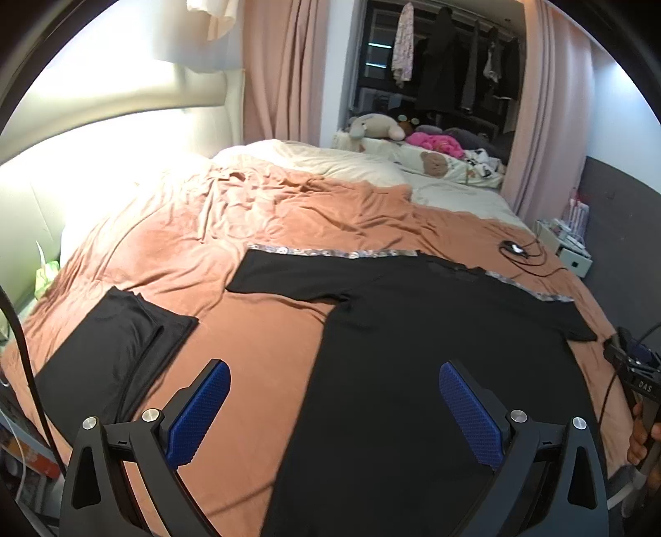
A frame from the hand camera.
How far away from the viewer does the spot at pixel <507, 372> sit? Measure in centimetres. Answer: About 33.2 centimetres.
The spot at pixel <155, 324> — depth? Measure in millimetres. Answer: Roughly 336 millimetres from the viewpoint.
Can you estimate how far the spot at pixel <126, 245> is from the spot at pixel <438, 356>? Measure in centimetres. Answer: Close to 65.0 centimetres.
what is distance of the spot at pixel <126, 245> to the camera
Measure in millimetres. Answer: The depth is 421 millimetres.
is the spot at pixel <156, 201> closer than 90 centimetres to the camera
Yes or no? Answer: yes
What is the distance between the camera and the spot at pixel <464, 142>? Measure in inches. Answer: The depth is 55.7 inches.
